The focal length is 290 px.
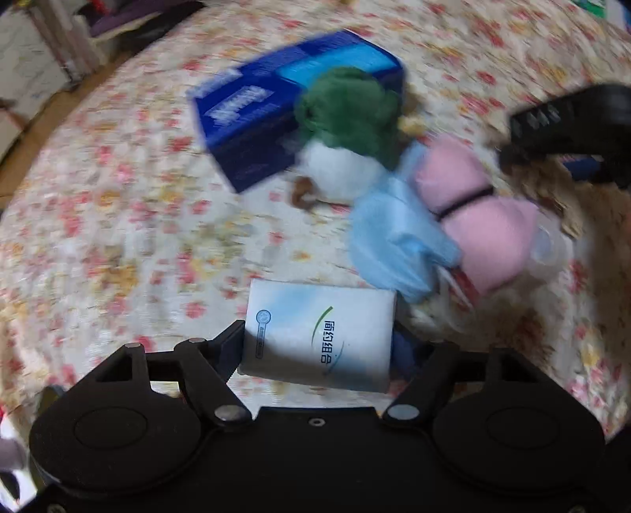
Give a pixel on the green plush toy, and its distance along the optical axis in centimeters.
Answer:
(347, 119), 14.3 centimeters

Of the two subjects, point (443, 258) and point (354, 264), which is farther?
point (354, 264)

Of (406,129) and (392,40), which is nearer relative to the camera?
(406,129)

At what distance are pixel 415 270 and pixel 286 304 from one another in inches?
2.40

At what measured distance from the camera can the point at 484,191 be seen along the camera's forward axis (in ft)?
0.435

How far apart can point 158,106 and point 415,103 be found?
0.905 ft

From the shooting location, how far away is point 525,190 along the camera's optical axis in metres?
0.159

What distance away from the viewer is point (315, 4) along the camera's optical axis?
0.333m

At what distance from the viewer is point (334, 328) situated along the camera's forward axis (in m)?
0.124

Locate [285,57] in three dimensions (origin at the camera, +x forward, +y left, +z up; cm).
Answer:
(18.7, 2.5, 15.3)

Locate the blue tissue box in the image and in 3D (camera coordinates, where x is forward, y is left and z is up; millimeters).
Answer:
(291, 119), at (176, 17, 90)

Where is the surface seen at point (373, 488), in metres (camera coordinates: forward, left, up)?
(0.040, -0.010, -0.041)

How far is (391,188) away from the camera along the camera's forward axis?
139 millimetres

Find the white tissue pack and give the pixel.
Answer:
(319, 335)

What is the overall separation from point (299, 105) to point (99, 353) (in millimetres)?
230

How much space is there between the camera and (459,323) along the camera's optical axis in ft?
0.499

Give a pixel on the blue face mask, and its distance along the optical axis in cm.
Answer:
[393, 244], 13.4 cm

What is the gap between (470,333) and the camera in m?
0.149

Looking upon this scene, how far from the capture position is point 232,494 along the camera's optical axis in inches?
1.48

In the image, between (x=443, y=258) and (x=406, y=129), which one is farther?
(x=406, y=129)

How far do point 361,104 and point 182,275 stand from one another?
0.517 feet
